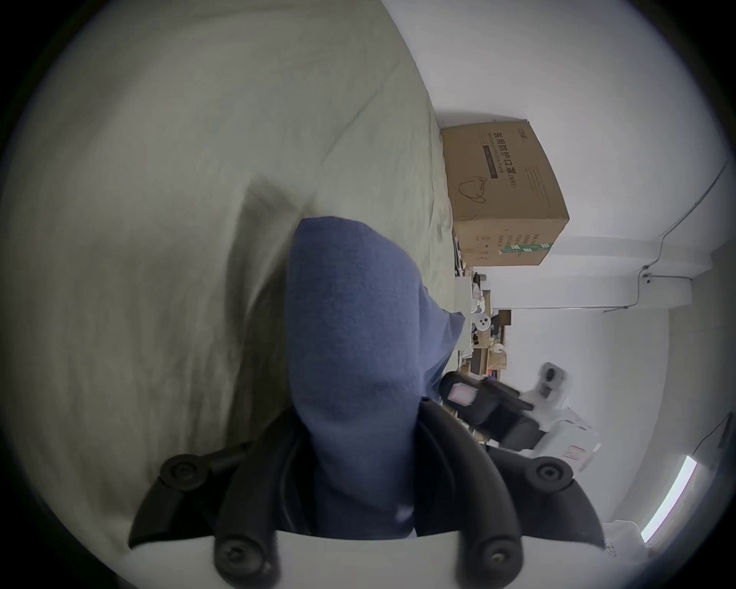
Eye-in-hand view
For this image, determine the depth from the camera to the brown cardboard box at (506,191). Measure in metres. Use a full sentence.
From where the picture was taken, the brown cardboard box at (506,191) is about 0.689 m away.
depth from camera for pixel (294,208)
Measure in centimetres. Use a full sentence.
Relative to the camera, pixel (294,208) sits at a depth of 8.4 cm.
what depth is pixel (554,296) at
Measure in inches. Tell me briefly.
Pixel (554,296) sits 94.9 in from the camera.
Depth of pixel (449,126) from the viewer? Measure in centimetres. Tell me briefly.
Pixel (449,126) appears at a camera distance of 86.5 cm.
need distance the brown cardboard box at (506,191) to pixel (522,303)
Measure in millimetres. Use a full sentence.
The brown cardboard box at (506,191) and pixel (522,303) sit about 2601 mm from each other.
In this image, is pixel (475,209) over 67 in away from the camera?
Nope
